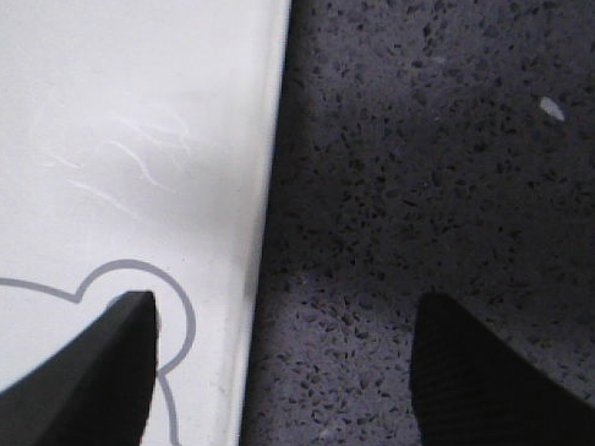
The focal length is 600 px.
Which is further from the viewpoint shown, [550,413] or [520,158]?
[520,158]

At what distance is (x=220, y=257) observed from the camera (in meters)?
0.17

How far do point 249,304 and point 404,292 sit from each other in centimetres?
4.4

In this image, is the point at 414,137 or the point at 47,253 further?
the point at 47,253

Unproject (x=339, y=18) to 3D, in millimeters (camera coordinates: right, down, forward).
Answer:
(11, -53, 154)

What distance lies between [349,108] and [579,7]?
0.06m

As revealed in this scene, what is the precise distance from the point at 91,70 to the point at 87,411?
0.370 feet

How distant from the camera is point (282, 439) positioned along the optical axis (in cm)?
18.8

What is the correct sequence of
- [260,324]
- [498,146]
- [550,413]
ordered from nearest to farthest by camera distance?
[550,413], [498,146], [260,324]

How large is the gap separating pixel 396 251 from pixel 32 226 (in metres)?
0.11

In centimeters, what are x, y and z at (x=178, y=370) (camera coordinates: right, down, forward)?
(-3.6, 4.4, 18.5)

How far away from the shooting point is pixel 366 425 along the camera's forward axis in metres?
0.18

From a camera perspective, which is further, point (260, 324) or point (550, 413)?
point (260, 324)

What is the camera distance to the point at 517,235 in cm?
16.2

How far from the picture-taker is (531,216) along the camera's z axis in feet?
0.53

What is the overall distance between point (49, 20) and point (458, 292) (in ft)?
0.44

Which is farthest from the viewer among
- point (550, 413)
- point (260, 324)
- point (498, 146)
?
point (260, 324)

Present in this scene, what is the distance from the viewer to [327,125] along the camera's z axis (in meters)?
0.16

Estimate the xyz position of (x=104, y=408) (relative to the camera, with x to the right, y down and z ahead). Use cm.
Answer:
(-2.8, 2.6, 8.8)

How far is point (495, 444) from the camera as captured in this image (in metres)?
0.08

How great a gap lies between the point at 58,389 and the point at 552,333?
0.440ft

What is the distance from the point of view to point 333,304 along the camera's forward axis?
0.575 ft

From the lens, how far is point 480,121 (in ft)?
0.51
